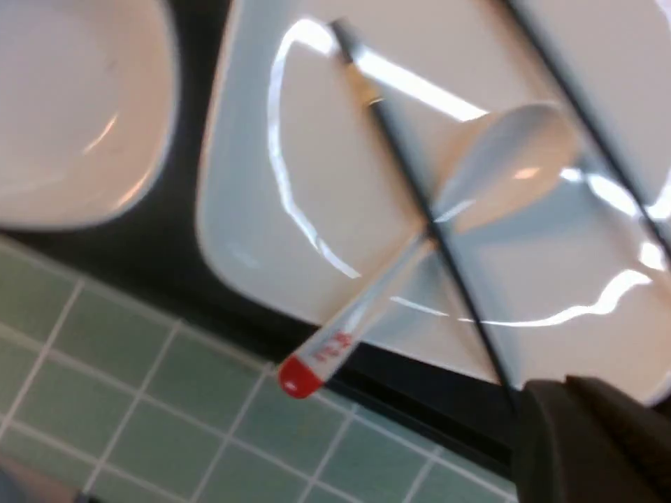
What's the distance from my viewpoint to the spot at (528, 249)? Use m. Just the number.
0.291

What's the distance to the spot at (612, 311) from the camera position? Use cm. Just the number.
29.6

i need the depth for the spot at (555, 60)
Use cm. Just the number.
28.5

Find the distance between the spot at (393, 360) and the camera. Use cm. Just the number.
29.6

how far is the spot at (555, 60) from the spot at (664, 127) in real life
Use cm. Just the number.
5.9

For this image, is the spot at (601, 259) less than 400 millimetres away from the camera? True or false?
true

